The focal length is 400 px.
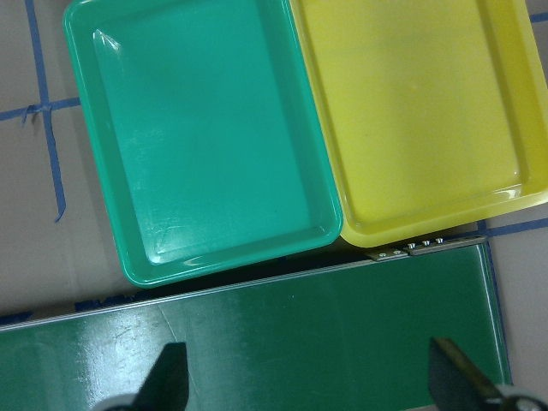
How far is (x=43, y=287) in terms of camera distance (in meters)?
0.468

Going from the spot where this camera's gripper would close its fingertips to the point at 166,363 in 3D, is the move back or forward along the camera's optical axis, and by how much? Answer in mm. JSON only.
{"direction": "back", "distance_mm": 32}

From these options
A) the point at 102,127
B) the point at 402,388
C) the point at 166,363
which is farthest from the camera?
the point at 102,127

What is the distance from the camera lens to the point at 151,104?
46.3 centimetres

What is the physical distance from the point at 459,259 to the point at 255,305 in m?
0.208

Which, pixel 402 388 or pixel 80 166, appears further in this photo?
pixel 80 166

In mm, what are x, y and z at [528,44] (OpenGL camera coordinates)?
(278, 177, -434)

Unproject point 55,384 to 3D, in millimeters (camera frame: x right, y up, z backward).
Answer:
(-223, -181, -400)

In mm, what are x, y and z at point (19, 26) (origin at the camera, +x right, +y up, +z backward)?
(-304, 212, -469)

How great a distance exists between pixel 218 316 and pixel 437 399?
288mm

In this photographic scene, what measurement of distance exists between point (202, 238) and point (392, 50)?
0.311 m

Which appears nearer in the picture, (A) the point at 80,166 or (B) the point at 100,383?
(B) the point at 100,383

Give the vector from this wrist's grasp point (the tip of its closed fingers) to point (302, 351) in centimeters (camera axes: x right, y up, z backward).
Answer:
(1.5, -8.8, -23.8)

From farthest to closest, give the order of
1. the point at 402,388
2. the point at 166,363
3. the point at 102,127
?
1. the point at 102,127
2. the point at 402,388
3. the point at 166,363

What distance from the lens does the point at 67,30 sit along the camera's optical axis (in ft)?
1.457

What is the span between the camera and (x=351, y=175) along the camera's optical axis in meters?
0.464

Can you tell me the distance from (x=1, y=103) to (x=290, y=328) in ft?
1.392

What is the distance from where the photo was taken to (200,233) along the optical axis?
1.515 feet

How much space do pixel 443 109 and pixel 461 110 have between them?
21 millimetres

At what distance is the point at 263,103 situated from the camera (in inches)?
18.13

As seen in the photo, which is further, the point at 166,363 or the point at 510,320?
the point at 510,320

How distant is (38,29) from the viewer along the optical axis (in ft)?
1.537

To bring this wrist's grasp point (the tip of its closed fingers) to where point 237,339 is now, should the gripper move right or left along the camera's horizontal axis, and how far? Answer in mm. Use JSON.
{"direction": "left", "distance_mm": 50}

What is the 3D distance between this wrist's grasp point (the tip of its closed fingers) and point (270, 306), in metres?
0.242

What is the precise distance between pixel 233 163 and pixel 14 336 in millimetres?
287

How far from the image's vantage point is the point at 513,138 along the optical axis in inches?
18.19

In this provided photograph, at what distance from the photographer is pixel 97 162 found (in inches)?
17.43
